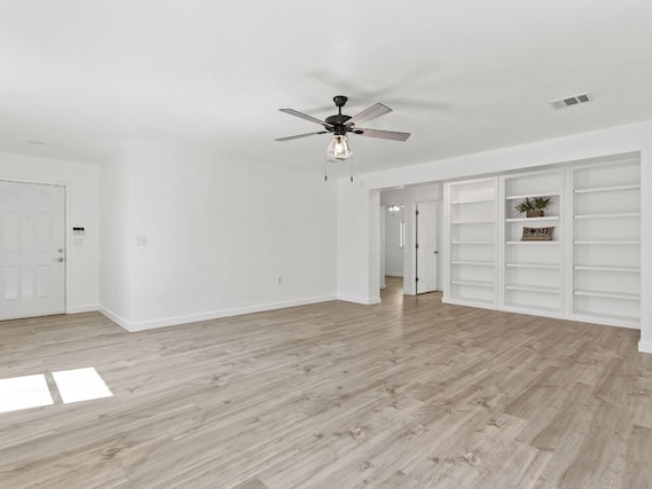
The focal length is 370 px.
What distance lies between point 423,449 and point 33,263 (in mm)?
6332

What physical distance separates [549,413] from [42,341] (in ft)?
17.3

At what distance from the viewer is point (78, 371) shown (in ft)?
11.2

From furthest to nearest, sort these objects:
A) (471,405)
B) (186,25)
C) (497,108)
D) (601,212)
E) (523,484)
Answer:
(601,212) > (497,108) > (471,405) > (186,25) > (523,484)

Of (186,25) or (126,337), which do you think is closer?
(186,25)

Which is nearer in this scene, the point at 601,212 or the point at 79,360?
the point at 79,360

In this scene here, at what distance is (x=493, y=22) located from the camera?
2185mm

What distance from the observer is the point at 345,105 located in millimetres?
3496

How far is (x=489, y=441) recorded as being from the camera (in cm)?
222

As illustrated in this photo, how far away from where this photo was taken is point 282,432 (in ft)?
7.69

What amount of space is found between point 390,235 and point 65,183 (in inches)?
351

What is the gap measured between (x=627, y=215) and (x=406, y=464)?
504 cm

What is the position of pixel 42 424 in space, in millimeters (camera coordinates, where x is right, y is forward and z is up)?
(-1896, 2473, -1205)

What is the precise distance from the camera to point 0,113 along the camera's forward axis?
3.77 meters

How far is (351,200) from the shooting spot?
7289 millimetres

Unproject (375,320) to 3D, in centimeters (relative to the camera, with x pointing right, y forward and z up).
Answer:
(75, 558, -115)

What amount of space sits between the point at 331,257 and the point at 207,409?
493 cm

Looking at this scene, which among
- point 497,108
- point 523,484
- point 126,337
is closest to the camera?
point 523,484

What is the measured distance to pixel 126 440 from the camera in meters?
2.26

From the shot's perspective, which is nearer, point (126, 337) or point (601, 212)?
point (126, 337)

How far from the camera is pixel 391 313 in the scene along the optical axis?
6144 mm

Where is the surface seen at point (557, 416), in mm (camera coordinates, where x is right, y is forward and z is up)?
(1604, 2526, -1190)

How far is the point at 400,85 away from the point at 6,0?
258 cm
